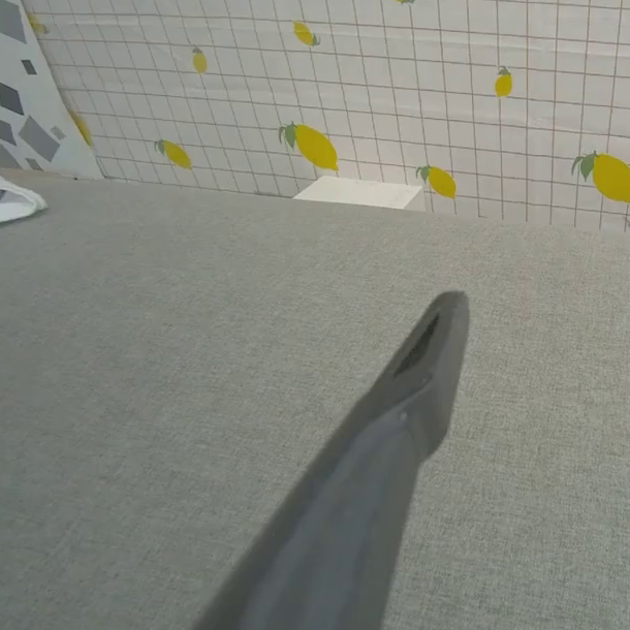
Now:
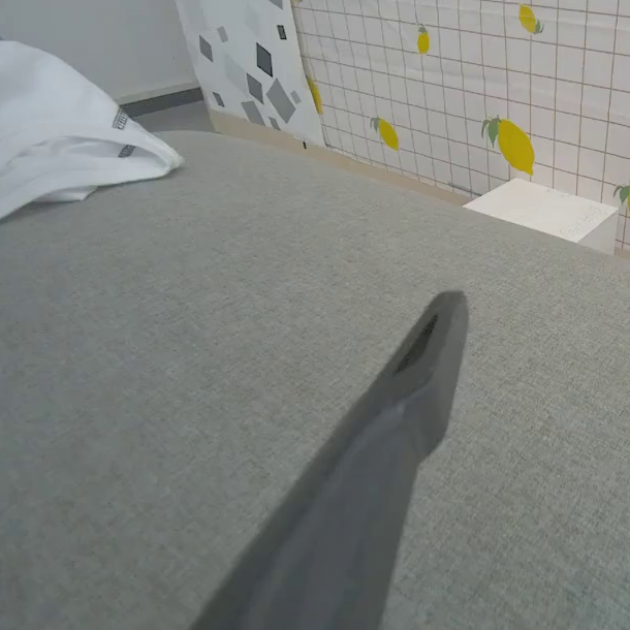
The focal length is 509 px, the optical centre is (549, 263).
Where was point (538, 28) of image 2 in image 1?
[315, 41]
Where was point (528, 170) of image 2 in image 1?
[333, 167]
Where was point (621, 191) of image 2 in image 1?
[421, 172]
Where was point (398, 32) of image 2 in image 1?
[169, 55]
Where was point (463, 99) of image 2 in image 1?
[254, 112]
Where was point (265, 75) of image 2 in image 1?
[14, 114]
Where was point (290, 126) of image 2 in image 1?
[55, 164]
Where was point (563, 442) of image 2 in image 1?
[400, 300]
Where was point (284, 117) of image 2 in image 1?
[46, 155]
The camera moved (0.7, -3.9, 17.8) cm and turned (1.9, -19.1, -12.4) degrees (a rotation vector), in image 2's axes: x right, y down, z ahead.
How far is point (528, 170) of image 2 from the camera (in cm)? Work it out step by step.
Match in image 1: (333, 167)
Lens distortion: small
Without the rotation = (333, 167) rotated by (-1.9, 19.1, 12.4) degrees = (535, 167)
Disparity in x = 535 - 528 = 7 px, too small to triangulate
Estimated depth ≈ 93.7 cm
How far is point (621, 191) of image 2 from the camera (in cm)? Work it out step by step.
Match in image 1: (421, 172)
Lens distortion: small
Without the rotation = (421, 172) rotated by (-1.9, 19.1, 12.4) degrees = (612, 185)
Disparity in x = 612 - 621 = -9 px, too small to triangulate
Estimated depth ≈ 84.9 cm
